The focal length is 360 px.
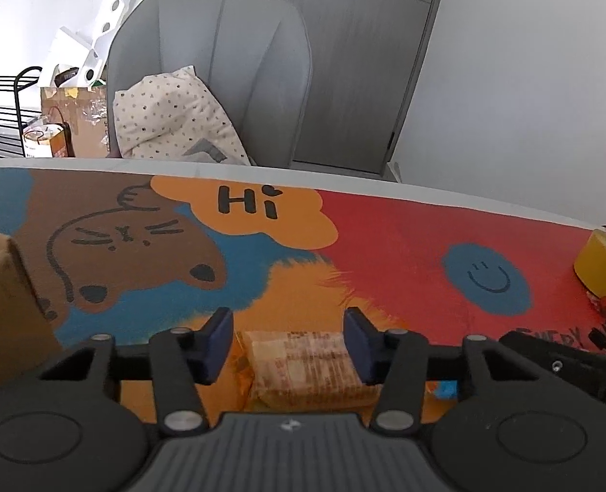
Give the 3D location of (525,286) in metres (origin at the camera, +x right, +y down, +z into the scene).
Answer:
(0.209, 0.040, 0.291)

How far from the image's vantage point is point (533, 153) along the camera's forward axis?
2.910 ft

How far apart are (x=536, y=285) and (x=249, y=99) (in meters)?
0.72

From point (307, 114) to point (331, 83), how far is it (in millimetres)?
207

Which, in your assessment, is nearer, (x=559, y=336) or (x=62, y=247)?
(x=62, y=247)

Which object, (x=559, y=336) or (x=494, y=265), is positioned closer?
(x=559, y=336)

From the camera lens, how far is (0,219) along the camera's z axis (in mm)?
218

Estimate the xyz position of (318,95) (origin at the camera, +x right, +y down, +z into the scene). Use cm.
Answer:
(8.1, -75.4, 170.6)

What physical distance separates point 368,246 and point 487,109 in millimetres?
1131

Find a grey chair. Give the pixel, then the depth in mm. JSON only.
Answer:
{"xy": [217, 69], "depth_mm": 766}

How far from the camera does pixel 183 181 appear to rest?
1.008 ft

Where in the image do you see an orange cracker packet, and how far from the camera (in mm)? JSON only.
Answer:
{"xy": [302, 365], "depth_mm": 167}

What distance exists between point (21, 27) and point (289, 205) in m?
2.00

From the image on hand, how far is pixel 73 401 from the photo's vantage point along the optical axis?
0.06 metres

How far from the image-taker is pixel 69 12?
1.20 meters

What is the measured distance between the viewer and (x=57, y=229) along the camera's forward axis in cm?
22.8

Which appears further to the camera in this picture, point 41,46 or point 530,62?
point 41,46

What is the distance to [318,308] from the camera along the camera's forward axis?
0.23 metres

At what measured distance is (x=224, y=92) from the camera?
2.581ft
